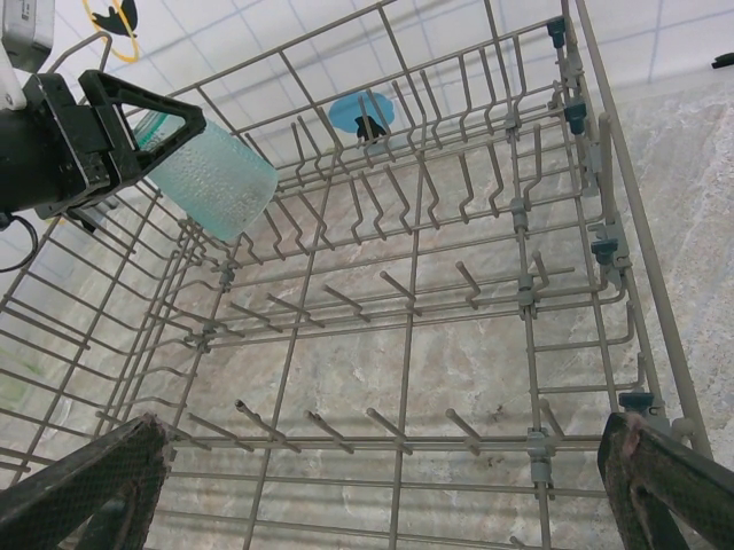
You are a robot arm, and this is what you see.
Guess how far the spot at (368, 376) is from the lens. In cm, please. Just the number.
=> 38
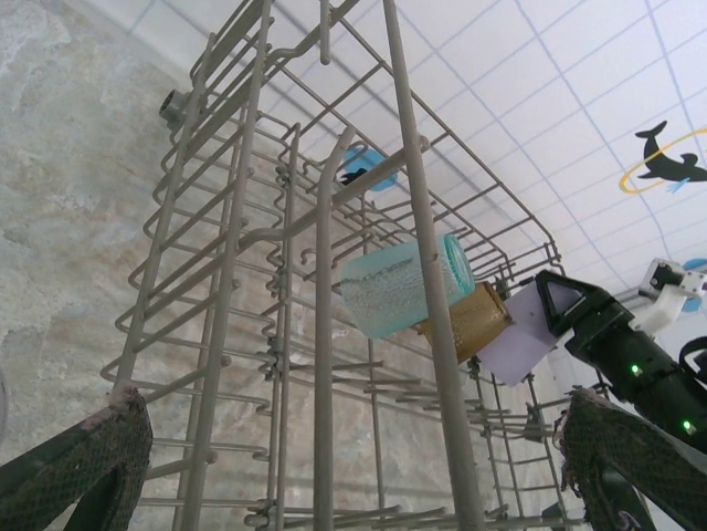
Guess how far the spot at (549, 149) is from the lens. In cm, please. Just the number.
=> 57
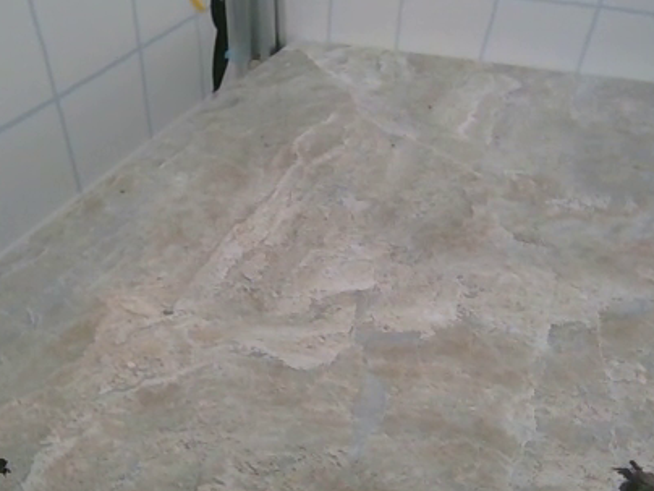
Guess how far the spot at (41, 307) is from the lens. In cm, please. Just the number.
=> 25
